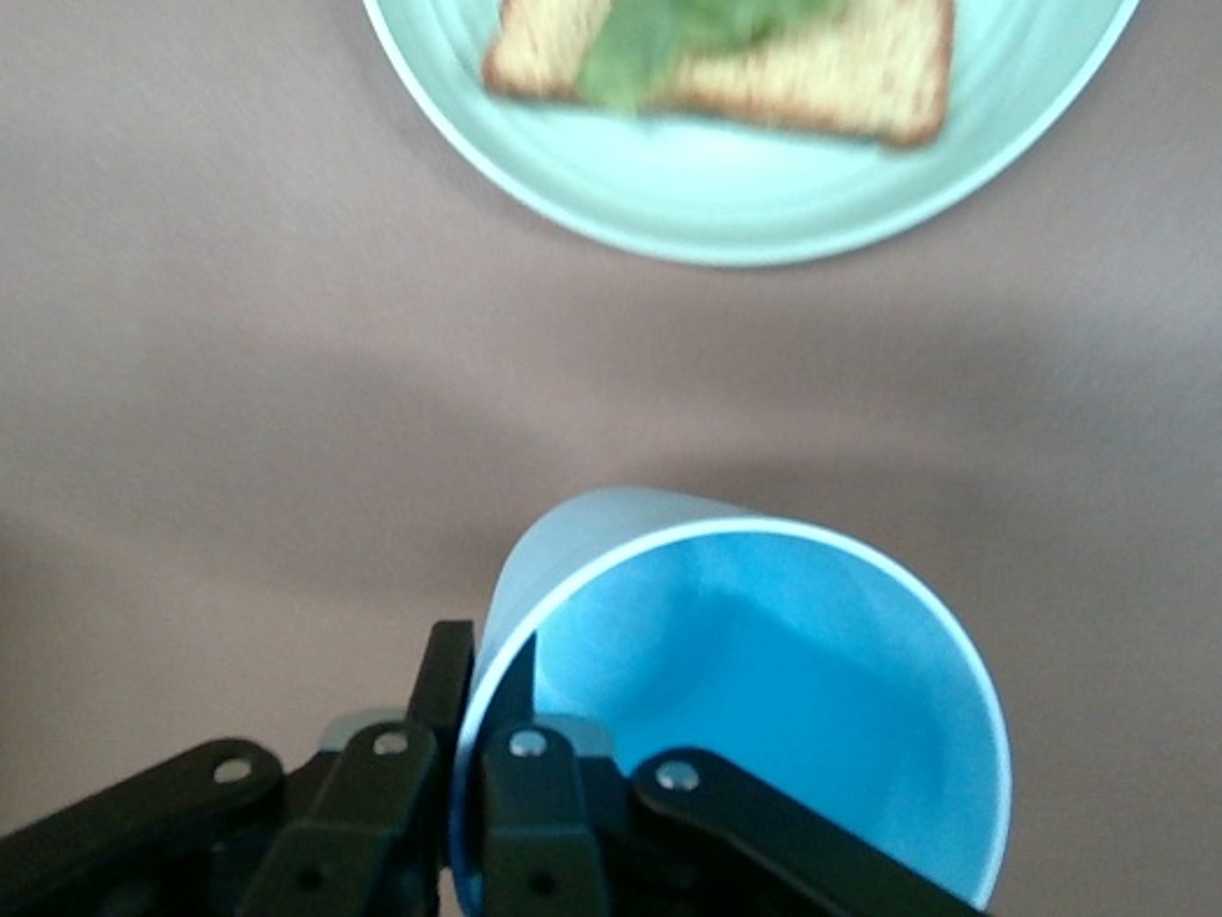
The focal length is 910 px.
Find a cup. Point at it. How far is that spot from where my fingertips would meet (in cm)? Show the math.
Where the fingertips would meet: at (481, 709), depth ~ 16.4 cm
Cup: at (746, 636), depth ~ 19.8 cm
Forward = object depth - fingertip depth = 19.8 - 16.4 = 3.4 cm
Right of the fingertips ~ 5.6 cm
Down from the fingertips ~ -0.3 cm
Straight-line distance = sqrt(forward**2 + right**2 + down**2) = sqrt(3.4**2 + 5.6**2 + (-0.3)**2) = 6.6 cm
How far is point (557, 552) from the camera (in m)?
0.153
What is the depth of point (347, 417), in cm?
27.1
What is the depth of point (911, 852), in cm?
13.9
